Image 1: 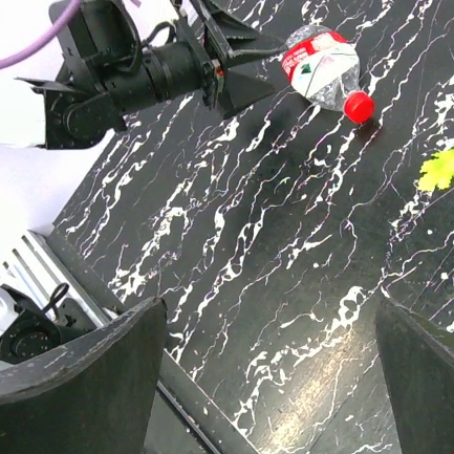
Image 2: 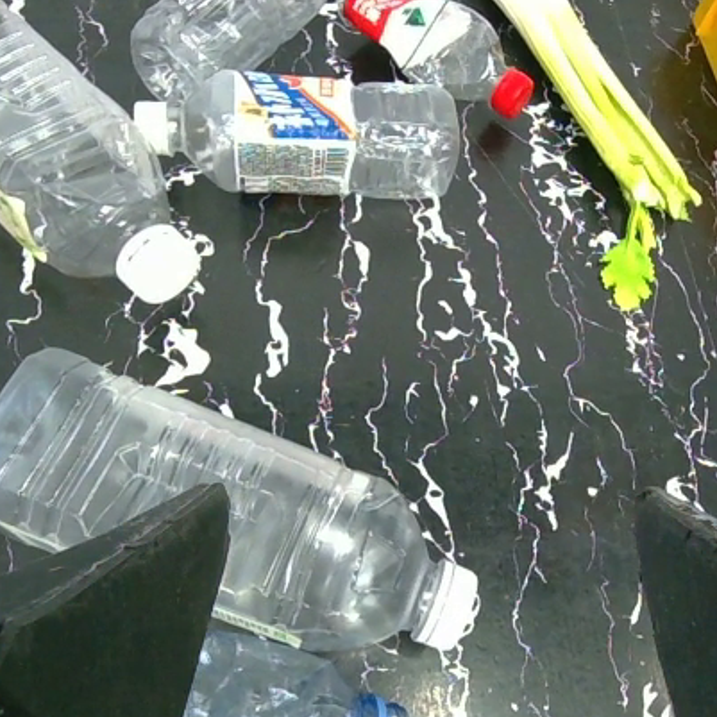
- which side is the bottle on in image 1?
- right
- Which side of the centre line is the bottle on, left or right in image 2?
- left
